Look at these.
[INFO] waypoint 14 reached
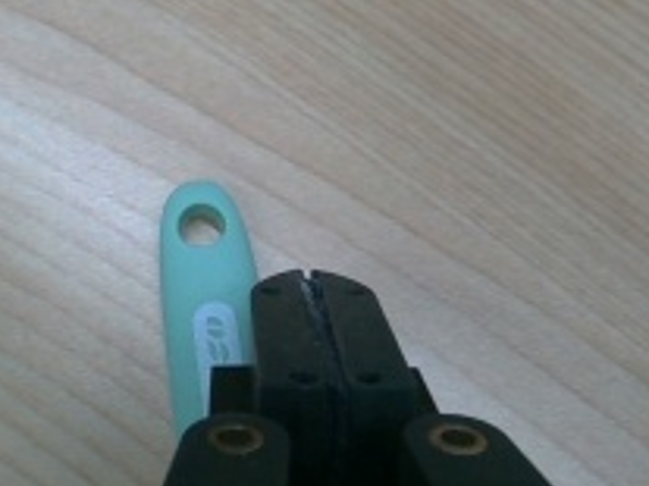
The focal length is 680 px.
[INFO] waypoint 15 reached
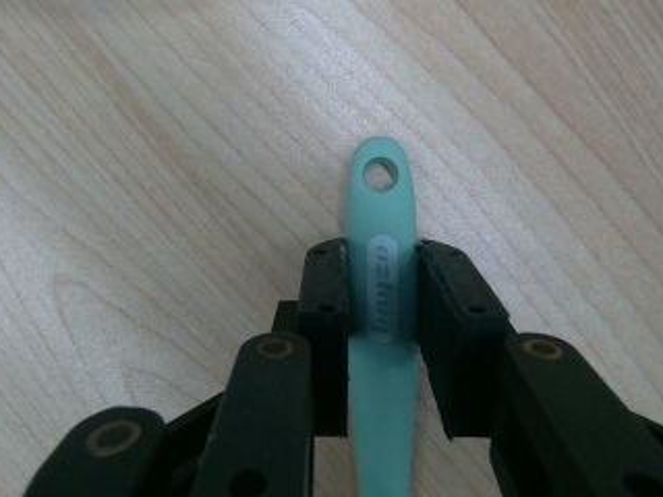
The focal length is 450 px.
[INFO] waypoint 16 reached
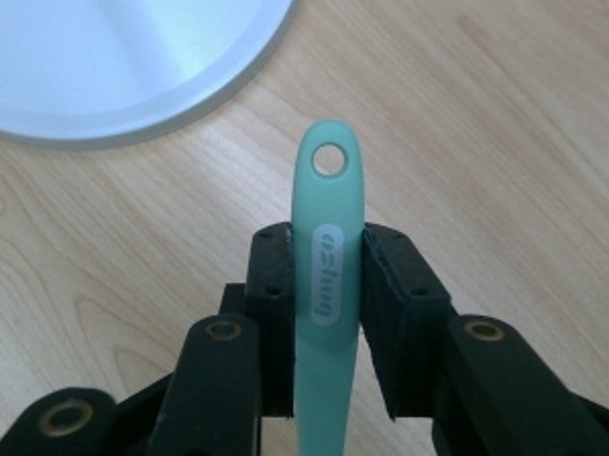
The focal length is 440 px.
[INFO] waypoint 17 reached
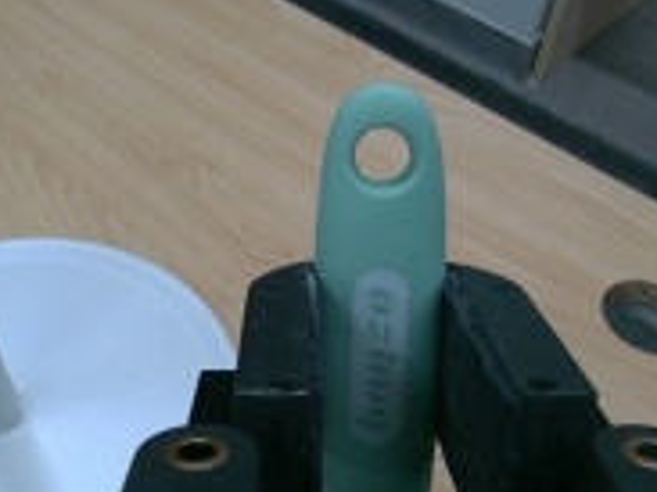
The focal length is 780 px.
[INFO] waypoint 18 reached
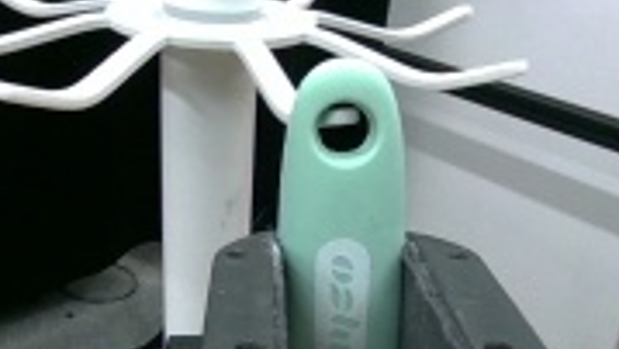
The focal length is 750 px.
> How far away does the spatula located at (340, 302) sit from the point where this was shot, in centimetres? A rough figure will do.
10 cm
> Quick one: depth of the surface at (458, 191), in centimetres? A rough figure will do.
175 cm
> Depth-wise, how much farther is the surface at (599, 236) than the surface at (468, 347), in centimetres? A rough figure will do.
145 cm
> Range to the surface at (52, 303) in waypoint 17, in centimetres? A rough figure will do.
37 cm
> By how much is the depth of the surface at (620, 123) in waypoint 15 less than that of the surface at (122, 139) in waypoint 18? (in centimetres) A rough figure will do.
150 cm
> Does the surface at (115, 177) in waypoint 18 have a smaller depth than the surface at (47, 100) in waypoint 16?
nope
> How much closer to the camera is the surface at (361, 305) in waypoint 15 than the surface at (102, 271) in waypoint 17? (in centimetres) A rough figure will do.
29 cm
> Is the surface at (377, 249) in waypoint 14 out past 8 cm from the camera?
yep
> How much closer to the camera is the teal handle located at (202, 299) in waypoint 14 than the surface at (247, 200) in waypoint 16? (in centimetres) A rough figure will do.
10 cm
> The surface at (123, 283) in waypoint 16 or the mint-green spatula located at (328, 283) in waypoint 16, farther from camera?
the surface at (123, 283) in waypoint 16
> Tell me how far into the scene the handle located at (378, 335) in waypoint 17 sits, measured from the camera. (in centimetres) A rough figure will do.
10 cm
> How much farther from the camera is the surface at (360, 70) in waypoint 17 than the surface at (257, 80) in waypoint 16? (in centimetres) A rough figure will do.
33 cm
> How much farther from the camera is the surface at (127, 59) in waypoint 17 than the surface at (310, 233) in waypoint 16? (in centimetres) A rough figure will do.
43 cm
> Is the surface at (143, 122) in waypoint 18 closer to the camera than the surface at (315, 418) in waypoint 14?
nope
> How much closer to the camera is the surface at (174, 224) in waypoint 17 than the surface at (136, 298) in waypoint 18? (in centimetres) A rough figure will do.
139 cm
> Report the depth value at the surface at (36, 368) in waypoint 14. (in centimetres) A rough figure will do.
11 cm
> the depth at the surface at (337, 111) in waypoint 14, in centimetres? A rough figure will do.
13 cm
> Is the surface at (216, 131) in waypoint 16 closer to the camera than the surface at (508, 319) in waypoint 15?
nope
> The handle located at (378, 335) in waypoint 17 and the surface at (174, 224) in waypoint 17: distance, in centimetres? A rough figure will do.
34 cm
